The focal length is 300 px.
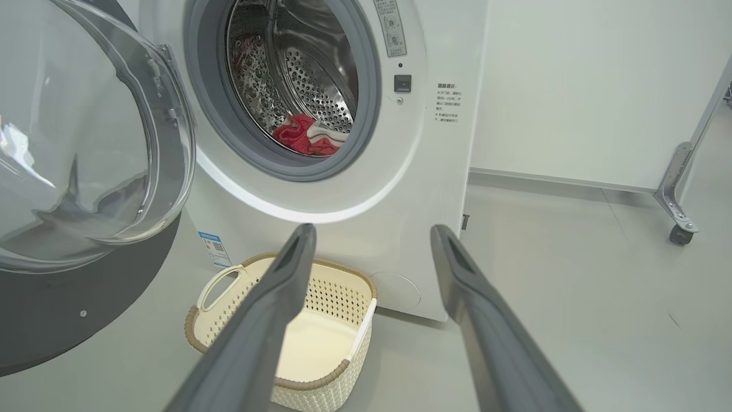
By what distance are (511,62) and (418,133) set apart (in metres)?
0.597

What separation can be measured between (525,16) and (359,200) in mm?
666

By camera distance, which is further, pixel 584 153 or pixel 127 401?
pixel 584 153

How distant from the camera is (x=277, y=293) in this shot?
77mm

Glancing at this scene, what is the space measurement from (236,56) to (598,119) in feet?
2.951

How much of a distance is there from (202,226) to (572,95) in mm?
983

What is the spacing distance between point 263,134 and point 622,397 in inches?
29.99

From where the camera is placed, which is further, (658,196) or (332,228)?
(658,196)

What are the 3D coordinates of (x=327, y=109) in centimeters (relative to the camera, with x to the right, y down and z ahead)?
(-9.7, -24.0, 74.0)

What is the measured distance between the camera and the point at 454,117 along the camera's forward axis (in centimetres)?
35.9

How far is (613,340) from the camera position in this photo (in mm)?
521

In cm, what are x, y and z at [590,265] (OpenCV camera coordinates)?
(54.6, 14.4, 69.5)

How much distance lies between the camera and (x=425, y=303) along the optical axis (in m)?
0.539

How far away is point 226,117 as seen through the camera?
0.507 metres

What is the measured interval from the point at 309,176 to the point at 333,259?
6.49 inches

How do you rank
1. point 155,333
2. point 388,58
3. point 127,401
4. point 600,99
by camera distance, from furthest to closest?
point 600,99 > point 155,333 > point 127,401 > point 388,58

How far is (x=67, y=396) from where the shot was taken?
0.457 meters

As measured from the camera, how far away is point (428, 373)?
48.6cm

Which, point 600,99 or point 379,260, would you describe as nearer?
point 379,260

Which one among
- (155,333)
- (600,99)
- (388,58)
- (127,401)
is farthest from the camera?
(600,99)

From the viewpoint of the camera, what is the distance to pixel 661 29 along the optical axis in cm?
66.4

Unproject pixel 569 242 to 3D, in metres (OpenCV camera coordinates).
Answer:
(0.546, 0.097, 0.777)

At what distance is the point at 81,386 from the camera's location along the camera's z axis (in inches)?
18.60
